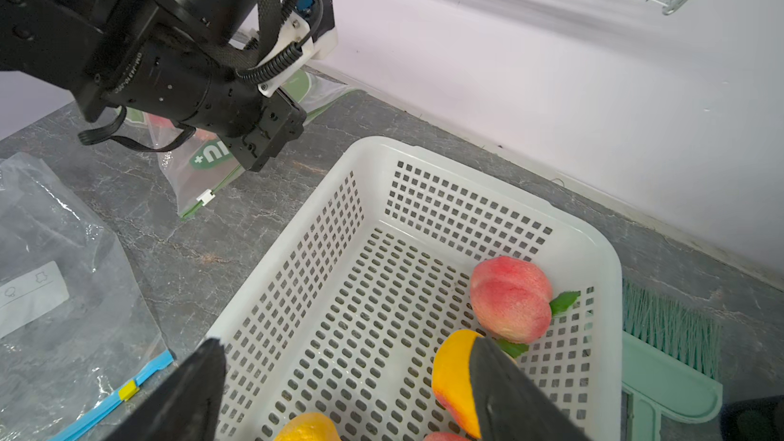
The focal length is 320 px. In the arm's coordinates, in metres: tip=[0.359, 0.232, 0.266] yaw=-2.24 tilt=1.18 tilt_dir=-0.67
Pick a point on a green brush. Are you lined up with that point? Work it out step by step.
Green brush: pixel (670, 353)
Where the gripper would land, going straight down: (346, 437)
Offset right in the picture ~ 0.330 m
Offset up in the picture ~ 0.067 m
Picture right, in the arm's axes = (cos(yaw), sin(yaw)) = (cos(-2.24), sin(-2.24)) = (-0.620, -0.784)
Picture up, in the arm's axes = (-sin(yaw), cos(yaw)) = (0.784, -0.620)
Move = offset right * picture right + offset up * picture up = 0.330 * (-0.620, -0.784) + 0.067 * (0.784, -0.620) = (-0.152, -0.300) m
New position = tip + move = (0.359, 0.232) + (-0.152, -0.300) = (0.207, -0.068) m
Distance to move = sqrt((-0.152)**2 + (-0.300)**2) = 0.336 m
Lined up (within 0.02 m)? 0.336 >= 0.02, so no
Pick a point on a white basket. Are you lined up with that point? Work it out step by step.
White basket: pixel (334, 325)
Where the gripper would land, going straight down: (346, 437)
Offset right in the picture ~ -0.013 m
Offset up in the picture ~ 0.089 m
Picture right, in the arm's axes = (cos(yaw), sin(yaw)) = (cos(-2.24), sin(-2.24)) = (-0.620, -0.784)
Picture up, in the arm's axes = (-sin(yaw), cos(yaw)) = (0.784, -0.620)
Move = offset right * picture right + offset up * picture up = -0.013 * (-0.620, -0.784) + 0.089 * (0.784, -0.620) = (0.078, -0.045) m
New position = tip + move = (0.359, 0.232) + (0.078, -0.045) = (0.437, 0.187) m
Distance to move = sqrt(0.078**2 + (-0.045)**2) = 0.090 m
Lined up (within 0.02 m)? 0.090 >= 0.02, so no
